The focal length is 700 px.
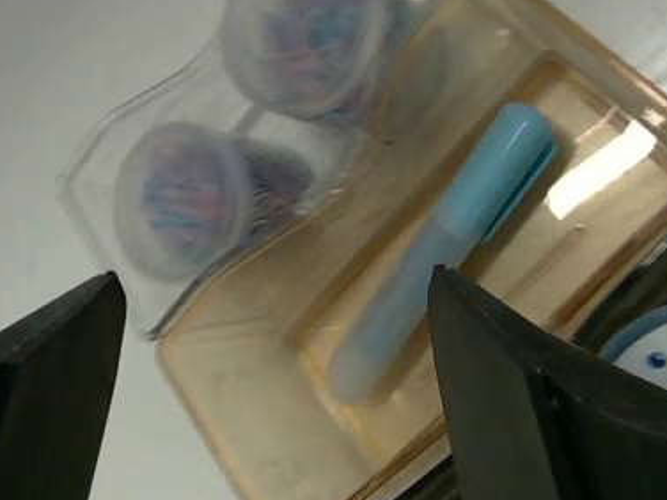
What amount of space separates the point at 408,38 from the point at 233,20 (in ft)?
0.234

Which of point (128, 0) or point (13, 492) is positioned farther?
point (128, 0)

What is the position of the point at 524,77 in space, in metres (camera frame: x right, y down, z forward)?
(0.063, -0.058, 0.233)

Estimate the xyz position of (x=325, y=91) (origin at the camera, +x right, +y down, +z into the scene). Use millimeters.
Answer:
(-3, -50, 218)

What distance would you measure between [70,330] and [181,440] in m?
0.208

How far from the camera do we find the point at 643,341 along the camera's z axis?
149 mm

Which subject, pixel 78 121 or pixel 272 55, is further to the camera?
pixel 78 121

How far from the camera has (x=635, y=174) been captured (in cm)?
21.8

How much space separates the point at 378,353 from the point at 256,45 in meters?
0.116

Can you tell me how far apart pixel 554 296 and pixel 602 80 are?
0.082 metres

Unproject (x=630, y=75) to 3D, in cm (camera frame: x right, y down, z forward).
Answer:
(6.7, -4.0, 15.9)

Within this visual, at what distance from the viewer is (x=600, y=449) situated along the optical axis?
0.224 ft

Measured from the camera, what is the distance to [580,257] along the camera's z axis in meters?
0.225

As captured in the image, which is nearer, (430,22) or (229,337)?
(430,22)

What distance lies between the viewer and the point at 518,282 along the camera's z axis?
23.5 cm

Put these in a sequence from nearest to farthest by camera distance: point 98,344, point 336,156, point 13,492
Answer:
point 13,492 → point 98,344 → point 336,156

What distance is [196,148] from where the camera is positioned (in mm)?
241

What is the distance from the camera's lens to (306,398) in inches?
10.63

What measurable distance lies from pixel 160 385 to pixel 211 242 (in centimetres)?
10.9

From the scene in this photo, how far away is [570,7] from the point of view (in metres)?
0.230

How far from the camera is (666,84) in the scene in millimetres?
215

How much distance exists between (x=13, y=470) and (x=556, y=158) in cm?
18.9

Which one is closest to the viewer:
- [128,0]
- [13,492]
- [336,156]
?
[13,492]
